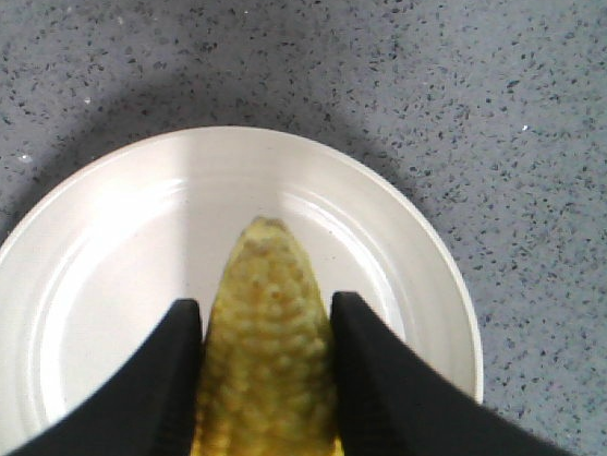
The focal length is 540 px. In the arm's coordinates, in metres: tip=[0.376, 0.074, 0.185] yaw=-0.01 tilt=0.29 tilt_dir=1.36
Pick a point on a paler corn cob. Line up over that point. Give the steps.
Paler corn cob: pixel (267, 362)
Where the gripper would land: (266, 326)
Error right in the image: about -0.002 m
Error up in the image: about 0.001 m
Image right, in the arm's axes = (cos(yaw), sin(yaw)) = (cos(-0.01), sin(-0.01)) = (1.000, -0.010)
Image up, in the arm's axes = (-sin(yaw), cos(yaw)) = (0.010, 1.000)
Move = error right * image right + error up * image up = -0.002 * (1.000, -0.010) + 0.001 * (0.010, 1.000) = (-0.002, 0.001) m
New position = tip + move = (0.376, 0.074) + (-0.002, 0.001) = (0.374, 0.075) m
Length of the move = sqrt((-0.002)^2 + 0.001^2) = 0.002 m
Lined up to begin with (within 0.02 m)? 0.002 < 0.02, so yes
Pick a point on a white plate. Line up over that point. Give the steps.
White plate: pixel (81, 274)
Where the gripper would land: (266, 326)
Error right in the image: about -0.066 m
Error up in the image: about -0.014 m, ignoring height (the point only appears above the landing spot because of the viewpoint)
Image right, in the arm's axes = (cos(yaw), sin(yaw)) = (cos(-0.01), sin(-0.01)) = (1.000, -0.010)
Image up, in the arm's axes = (-sin(yaw), cos(yaw)) = (0.010, 1.000)
Move = error right * image right + error up * image up = -0.066 * (1.000, -0.010) + (-0.014) * (0.010, 1.000) = (-0.066, -0.013) m
New position = tip + move = (0.376, 0.074) + (-0.066, -0.013) = (0.310, 0.061) m
Length of the move = sqrt((-0.066)^2 + (-0.013)^2) = 0.067 m
Lined up to begin with (within 0.02 m)? 0.067 >= 0.02, so no
